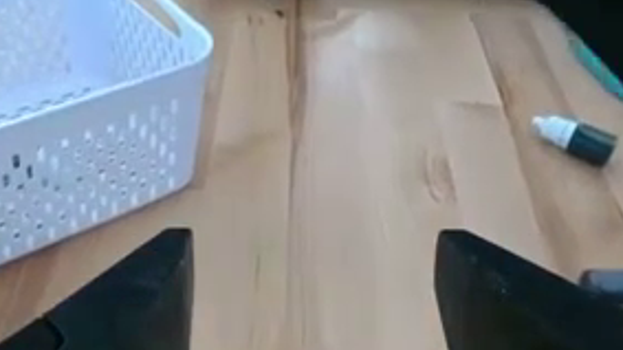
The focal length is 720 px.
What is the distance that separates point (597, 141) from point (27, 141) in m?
0.318

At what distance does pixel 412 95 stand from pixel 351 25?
0.095 metres

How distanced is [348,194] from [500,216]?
82mm

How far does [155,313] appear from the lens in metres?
0.081

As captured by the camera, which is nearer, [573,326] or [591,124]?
[573,326]

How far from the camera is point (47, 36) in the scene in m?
0.416

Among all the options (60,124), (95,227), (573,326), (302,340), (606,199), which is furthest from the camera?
(606,199)

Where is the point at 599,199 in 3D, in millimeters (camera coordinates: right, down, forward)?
(160, 13, 413)

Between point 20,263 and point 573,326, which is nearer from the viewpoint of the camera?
point 573,326

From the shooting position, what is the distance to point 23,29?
40.6cm

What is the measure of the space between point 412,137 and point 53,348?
1.256 feet

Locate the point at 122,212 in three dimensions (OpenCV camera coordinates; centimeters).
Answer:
(-9.7, 1.9, 36.0)

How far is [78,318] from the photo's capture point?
75 millimetres

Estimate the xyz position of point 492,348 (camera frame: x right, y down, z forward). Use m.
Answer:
(0.022, 0.021, 0.089)

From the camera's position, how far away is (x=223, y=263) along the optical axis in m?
0.348

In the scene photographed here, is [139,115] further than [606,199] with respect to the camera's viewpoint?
No

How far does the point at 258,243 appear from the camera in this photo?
0.359 metres

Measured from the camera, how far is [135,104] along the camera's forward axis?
1.028 feet

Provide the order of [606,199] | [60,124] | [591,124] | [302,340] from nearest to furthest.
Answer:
[60,124] → [302,340] → [606,199] → [591,124]

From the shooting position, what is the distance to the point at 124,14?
382 millimetres

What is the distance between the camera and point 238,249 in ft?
1.166

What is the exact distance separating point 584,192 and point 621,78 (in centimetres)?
17.1

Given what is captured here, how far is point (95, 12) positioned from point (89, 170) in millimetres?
129
